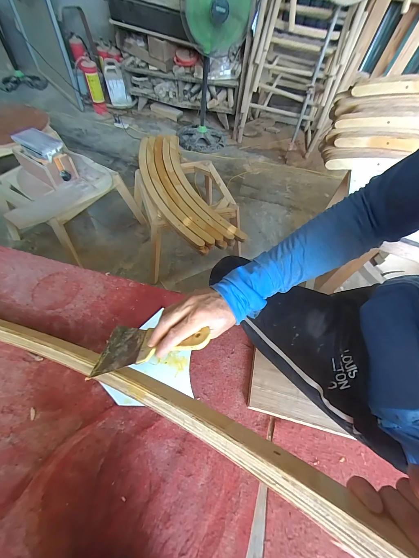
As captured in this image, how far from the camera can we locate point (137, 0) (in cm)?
175.1

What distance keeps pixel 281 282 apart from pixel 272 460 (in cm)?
22.4

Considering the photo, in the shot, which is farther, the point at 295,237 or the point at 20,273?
the point at 20,273

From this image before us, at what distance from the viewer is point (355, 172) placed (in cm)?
75.5

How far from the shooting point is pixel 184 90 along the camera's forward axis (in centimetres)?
227.6

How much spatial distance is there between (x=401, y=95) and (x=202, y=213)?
0.787m

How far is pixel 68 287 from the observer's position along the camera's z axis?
542 millimetres

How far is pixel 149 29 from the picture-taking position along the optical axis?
6.240 ft

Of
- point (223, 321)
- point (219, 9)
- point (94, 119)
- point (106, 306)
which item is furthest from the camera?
point (94, 119)

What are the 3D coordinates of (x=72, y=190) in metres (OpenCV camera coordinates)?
(-0.670, -0.433, 1.135)

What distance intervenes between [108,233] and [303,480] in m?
1.624

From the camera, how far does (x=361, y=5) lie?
1739mm

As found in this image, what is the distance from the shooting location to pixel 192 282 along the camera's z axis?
1.406 meters

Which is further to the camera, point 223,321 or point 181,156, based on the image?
point 181,156

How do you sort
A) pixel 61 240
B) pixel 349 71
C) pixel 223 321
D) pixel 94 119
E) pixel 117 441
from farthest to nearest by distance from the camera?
pixel 94 119 > pixel 349 71 > pixel 61 240 > pixel 117 441 > pixel 223 321

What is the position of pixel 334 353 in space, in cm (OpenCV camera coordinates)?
(19.4, 11.6, 35.9)

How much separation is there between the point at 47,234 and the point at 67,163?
2.108 ft

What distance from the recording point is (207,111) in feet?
7.672

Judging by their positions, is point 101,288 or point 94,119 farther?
point 94,119

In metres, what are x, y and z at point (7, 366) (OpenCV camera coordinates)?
(-0.390, 0.169, 0.448)

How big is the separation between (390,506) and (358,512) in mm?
31

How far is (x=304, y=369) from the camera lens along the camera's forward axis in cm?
37.8

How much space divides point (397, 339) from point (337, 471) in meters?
0.261
